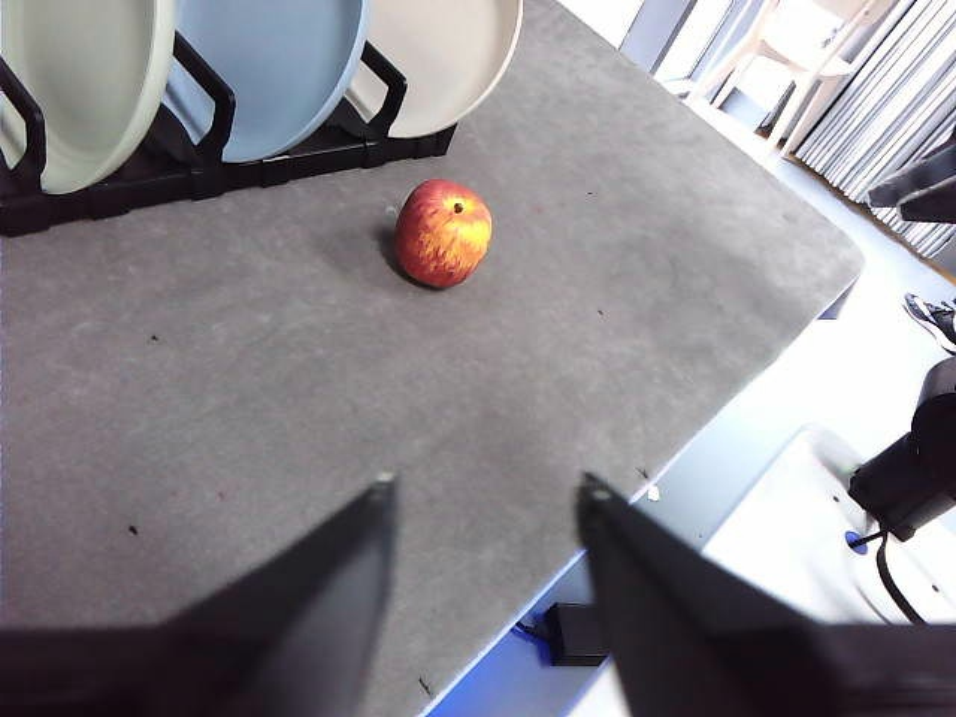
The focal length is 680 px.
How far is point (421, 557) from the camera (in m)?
0.373
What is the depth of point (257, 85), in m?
0.488
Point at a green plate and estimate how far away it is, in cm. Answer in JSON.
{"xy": [76, 84], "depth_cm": 41.7}
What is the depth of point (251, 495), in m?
0.358
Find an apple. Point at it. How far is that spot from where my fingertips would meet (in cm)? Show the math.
Where the fingertips would meet: pixel (488, 496), depth ≈ 13.3 cm
Apple: pixel (441, 230), depth ≈ 47.8 cm
Forward = object depth − fingertip depth = 47.8 − 13.3 = 34.5 cm
Right of the fingertips ≈ -3.4 cm
Down from the fingertips ≈ -11.8 cm
Distance = √(forward² + right² + down²) = √(34.5² + (-3.4)² + (-11.8)²) = 36.6 cm
